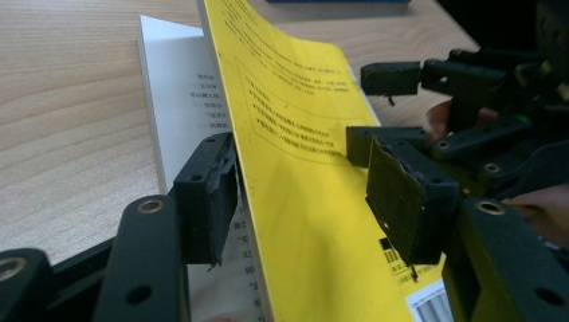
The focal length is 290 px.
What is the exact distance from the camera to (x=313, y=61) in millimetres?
206

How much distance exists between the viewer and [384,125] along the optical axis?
23.1 centimetres

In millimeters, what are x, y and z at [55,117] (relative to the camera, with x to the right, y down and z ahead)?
(-102, -19, 128)

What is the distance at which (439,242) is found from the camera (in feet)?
0.264

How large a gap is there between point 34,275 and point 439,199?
0.090 meters

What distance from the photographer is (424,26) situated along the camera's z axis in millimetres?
375

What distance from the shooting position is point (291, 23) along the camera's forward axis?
246 mm

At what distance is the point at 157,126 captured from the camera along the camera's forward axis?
0.466ft

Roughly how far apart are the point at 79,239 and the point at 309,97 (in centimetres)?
13.9

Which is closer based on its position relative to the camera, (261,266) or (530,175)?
(261,266)

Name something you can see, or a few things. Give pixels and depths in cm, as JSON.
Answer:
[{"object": "yellow cover", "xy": [295, 167], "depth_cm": 14.7}, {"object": "white pages", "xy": [184, 101], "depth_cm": 15.6}]

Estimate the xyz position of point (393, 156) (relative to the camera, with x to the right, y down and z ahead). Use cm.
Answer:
(3.4, -0.2, 9.0)

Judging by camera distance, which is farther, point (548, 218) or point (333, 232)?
point (548, 218)

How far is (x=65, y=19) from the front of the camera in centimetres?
15.5

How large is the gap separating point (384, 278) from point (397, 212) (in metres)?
0.064

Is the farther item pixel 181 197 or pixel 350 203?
pixel 350 203

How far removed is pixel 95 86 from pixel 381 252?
0.162 m

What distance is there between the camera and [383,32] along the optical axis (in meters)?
0.312
